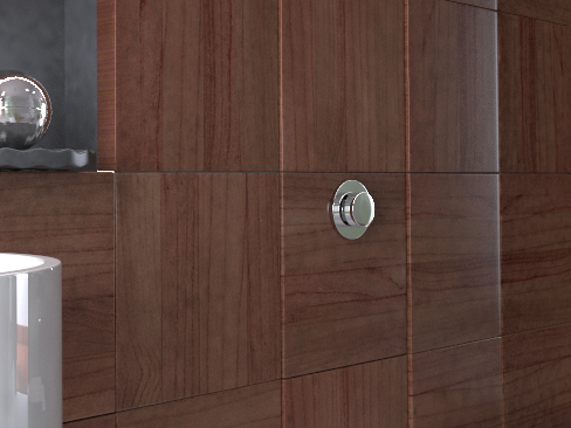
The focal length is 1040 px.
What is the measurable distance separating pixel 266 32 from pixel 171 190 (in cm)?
31

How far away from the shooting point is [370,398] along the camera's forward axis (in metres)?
1.76

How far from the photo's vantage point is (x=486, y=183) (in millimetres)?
1997

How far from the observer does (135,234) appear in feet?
4.57

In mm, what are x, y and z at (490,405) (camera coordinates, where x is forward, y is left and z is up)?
(2016, -393, -366)

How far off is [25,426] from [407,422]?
3.66 feet

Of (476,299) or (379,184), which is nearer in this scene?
(379,184)

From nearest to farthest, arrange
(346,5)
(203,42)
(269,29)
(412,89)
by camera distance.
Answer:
1. (203,42)
2. (269,29)
3. (346,5)
4. (412,89)

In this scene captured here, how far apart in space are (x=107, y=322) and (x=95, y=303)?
32 millimetres

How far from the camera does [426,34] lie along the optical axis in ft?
6.08

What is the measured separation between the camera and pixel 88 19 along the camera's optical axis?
1.40 meters

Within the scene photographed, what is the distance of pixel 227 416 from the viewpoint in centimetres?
152

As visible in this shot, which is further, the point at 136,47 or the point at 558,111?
the point at 558,111

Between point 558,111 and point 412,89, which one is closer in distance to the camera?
point 412,89

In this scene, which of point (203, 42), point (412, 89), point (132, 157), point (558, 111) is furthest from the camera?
point (558, 111)

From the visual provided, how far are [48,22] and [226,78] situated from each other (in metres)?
0.27

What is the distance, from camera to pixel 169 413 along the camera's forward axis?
144 cm

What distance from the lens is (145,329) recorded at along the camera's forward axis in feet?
4.63

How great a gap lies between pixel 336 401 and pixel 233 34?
61 centimetres

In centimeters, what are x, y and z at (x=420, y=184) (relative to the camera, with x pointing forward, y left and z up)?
(184, -24, 5)

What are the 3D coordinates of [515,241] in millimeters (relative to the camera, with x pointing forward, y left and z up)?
(2017, -444, -52)

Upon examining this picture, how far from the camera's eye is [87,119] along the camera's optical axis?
141 centimetres

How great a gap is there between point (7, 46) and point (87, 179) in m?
0.22
